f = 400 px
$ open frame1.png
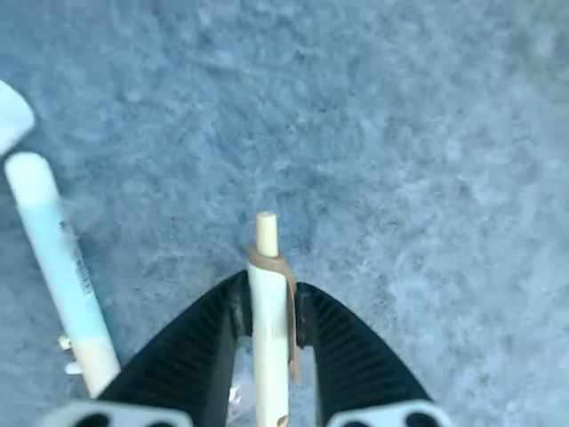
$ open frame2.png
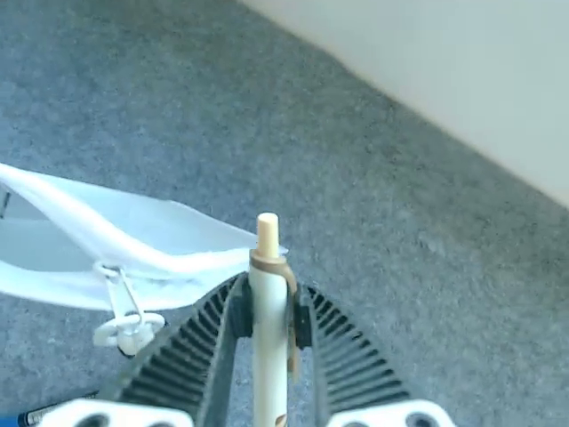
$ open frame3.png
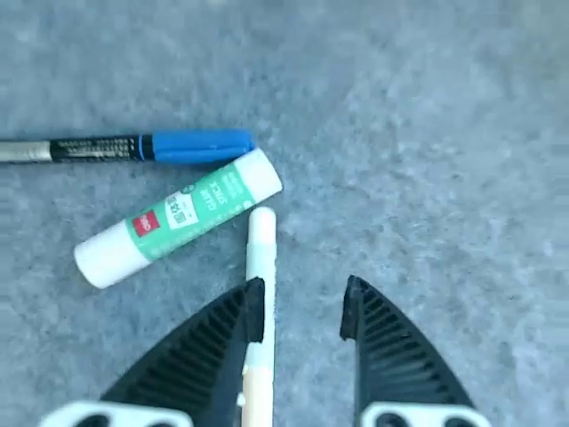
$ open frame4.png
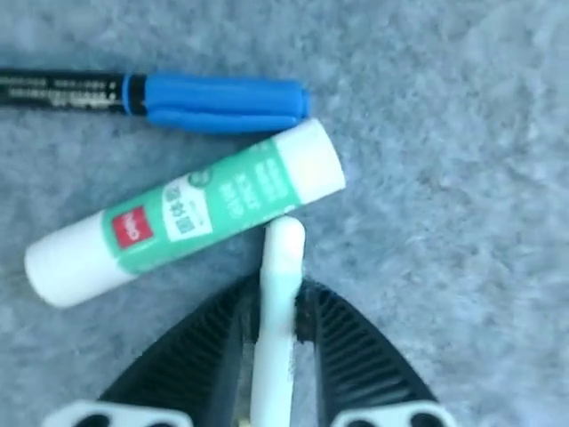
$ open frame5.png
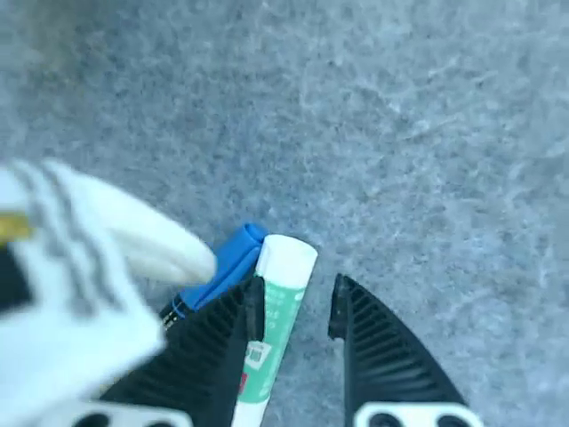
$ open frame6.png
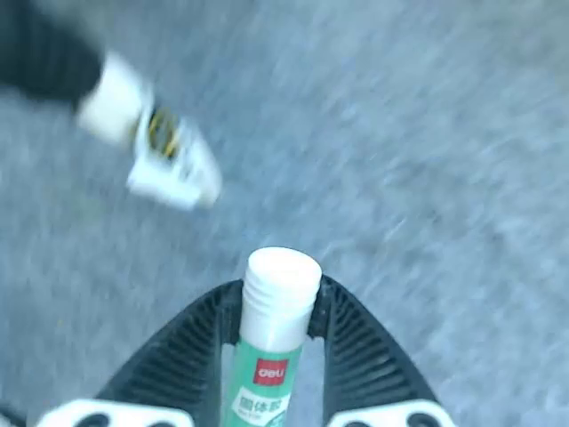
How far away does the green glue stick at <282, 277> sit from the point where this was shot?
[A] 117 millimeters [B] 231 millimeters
A
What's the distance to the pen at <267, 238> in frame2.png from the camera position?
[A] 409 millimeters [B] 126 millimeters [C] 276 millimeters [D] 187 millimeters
B
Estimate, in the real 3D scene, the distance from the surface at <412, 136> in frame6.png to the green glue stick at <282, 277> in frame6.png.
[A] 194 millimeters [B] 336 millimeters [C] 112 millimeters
C
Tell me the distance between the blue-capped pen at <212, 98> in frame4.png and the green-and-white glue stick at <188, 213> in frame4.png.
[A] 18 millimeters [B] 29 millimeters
B
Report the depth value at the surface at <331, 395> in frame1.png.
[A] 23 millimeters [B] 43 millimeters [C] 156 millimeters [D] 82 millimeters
D
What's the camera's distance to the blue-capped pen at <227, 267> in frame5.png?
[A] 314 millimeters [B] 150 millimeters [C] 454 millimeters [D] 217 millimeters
B
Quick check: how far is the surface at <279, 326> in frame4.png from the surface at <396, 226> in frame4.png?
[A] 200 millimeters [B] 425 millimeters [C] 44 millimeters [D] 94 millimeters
C
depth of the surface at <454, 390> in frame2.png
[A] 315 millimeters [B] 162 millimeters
A
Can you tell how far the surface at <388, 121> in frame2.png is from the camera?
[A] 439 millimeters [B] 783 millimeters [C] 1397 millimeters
A
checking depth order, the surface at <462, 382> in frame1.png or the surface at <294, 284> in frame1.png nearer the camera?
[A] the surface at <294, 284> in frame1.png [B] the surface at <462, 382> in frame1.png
A
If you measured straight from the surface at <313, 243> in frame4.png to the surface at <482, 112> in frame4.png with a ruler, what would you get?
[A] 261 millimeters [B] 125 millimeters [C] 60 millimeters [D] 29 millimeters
C
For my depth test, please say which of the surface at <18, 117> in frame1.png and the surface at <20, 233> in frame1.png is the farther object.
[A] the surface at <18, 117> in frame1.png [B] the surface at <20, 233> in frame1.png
B
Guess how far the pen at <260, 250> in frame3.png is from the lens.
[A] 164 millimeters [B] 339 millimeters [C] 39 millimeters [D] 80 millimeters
A
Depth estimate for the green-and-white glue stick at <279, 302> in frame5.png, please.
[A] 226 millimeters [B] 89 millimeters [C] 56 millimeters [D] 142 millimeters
D
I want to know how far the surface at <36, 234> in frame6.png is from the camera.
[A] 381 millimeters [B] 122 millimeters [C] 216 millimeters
C
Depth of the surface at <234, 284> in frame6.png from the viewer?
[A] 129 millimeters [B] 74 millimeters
A
